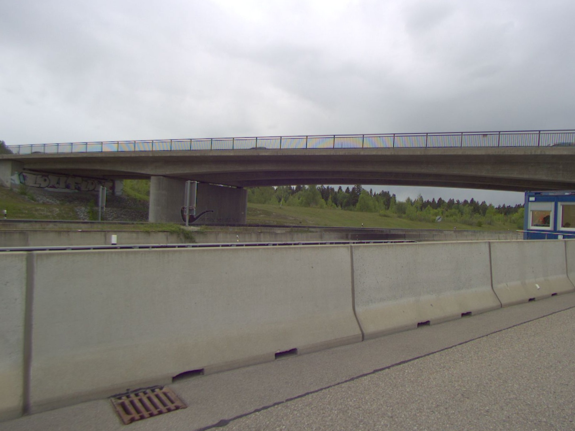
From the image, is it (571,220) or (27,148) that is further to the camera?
(27,148)

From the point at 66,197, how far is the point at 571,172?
57.1m

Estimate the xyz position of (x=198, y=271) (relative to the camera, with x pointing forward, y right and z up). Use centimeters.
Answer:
(388, -88, -54)

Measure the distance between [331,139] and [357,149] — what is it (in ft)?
8.45

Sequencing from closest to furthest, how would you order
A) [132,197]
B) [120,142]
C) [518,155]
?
[518,155] < [120,142] < [132,197]

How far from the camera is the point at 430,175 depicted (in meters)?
36.5

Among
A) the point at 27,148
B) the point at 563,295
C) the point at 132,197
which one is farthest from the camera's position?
the point at 132,197

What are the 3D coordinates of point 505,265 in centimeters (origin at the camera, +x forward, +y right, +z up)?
(736, 417, -93)

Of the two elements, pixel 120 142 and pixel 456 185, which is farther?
pixel 120 142

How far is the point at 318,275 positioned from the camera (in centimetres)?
473

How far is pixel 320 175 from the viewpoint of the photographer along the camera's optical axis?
4096cm

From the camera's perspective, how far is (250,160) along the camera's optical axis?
126 feet

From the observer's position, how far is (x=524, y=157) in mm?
28122

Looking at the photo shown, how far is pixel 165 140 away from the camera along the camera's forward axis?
40.7m

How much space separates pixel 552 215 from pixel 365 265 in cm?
1591

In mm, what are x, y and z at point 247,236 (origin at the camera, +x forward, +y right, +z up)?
(27569, -2822, -1419)

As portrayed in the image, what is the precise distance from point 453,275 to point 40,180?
61.2 m

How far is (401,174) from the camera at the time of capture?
37.6 meters

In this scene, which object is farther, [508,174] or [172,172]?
[172,172]

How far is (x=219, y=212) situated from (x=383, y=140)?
24.1 metres

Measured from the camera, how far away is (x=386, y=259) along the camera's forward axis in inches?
215

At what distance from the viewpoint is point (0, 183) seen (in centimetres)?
5224

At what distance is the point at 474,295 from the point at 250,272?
172 inches
